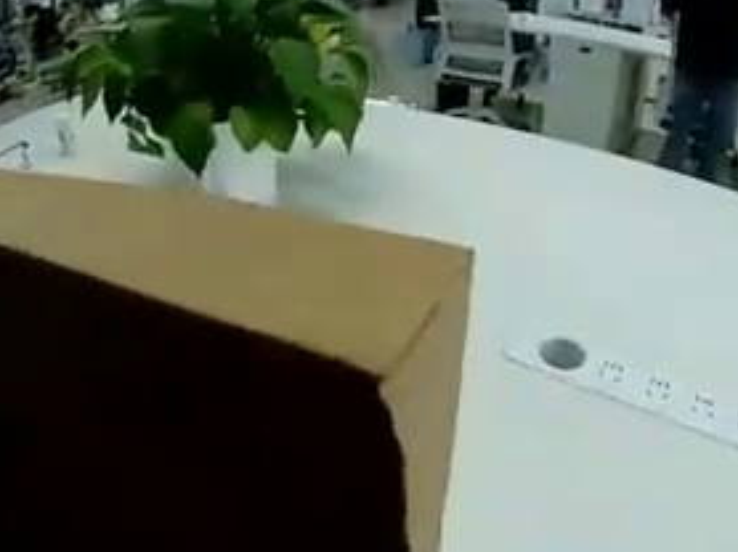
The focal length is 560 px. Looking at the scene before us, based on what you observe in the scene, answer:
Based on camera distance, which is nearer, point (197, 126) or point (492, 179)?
point (197, 126)

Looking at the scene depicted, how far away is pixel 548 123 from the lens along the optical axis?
3.007 m

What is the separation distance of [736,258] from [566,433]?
41.0 centimetres

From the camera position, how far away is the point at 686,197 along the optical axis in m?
0.752

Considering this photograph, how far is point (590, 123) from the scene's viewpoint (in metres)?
2.864

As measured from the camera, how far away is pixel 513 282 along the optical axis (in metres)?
0.545

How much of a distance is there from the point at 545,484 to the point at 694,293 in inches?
12.76

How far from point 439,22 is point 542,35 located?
2.143ft

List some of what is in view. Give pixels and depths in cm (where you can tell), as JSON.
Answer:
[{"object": "lid", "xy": [195, 367]}, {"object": "potted plant", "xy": [221, 78], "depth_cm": 56.7}]

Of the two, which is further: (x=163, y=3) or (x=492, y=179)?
(x=492, y=179)

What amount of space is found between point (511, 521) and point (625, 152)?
3195 mm

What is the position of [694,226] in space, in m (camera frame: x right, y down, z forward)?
(0.436, -0.076, 0.663)

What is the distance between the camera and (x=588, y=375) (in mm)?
423

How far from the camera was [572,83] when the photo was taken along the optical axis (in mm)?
2824

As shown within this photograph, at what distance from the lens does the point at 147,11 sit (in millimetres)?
532

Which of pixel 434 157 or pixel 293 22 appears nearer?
pixel 293 22

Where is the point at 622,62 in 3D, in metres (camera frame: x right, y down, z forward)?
(1.339, -1.197, 2.663)

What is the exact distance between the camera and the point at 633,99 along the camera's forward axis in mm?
2898
